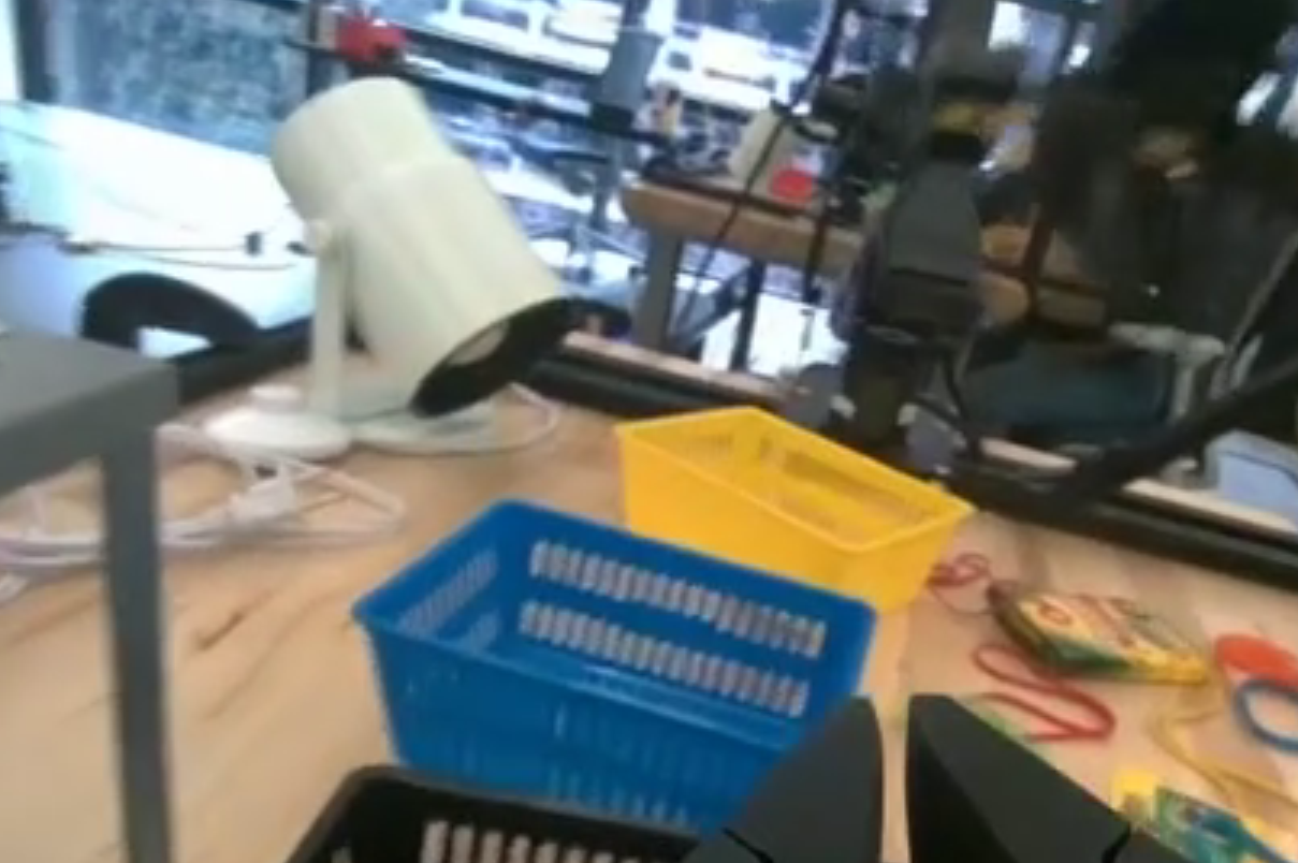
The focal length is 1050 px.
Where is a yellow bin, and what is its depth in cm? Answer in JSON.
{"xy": [816, 539], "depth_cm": 45.3}
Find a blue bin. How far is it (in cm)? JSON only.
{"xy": [716, 664], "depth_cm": 40.8}
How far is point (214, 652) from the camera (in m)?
0.371
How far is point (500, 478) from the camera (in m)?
0.574
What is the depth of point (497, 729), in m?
0.318
